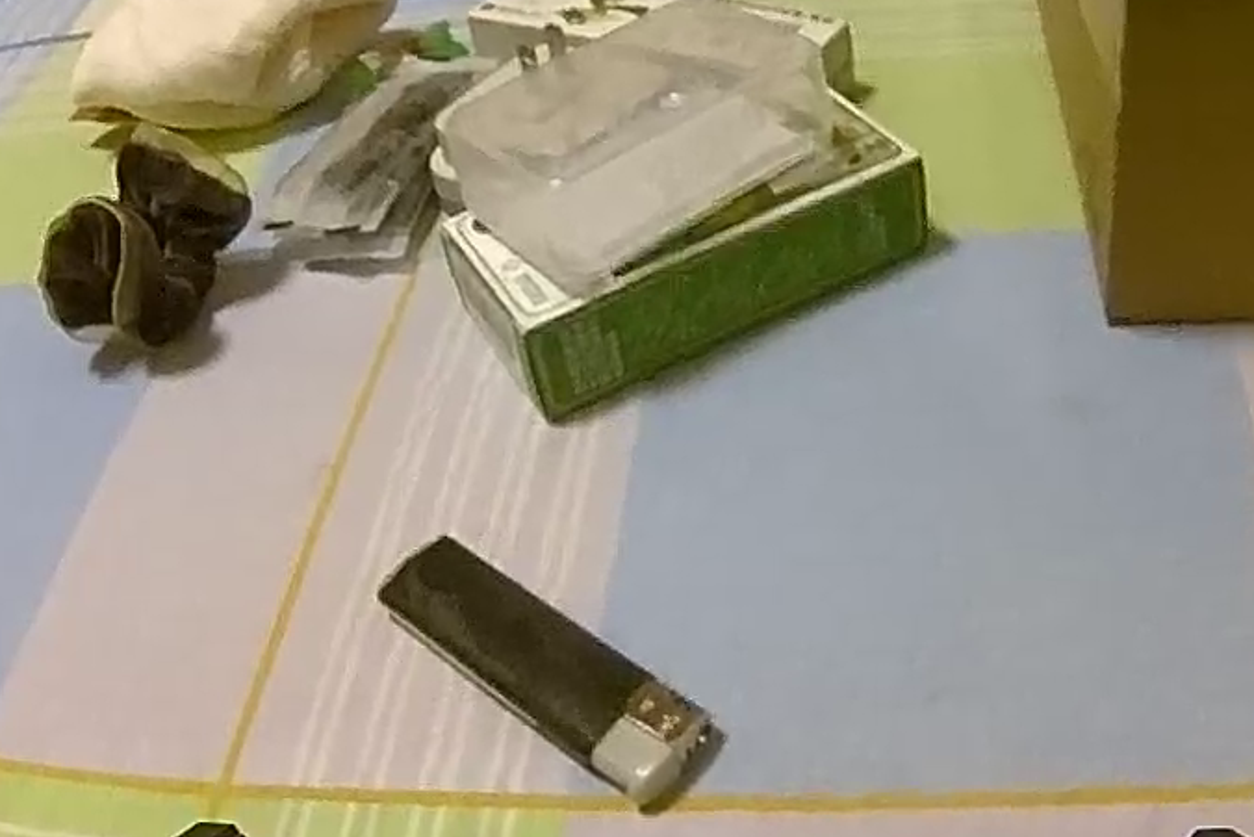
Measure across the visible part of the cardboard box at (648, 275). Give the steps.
Real size ≈ 12.0 cm
Endpoints: (481, 322), (924, 199)
Apparent size = √((924 - 481)² + (322 - 199)²) = 460 px
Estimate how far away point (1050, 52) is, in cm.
42.6
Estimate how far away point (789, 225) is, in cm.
34.1
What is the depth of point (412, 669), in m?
0.297
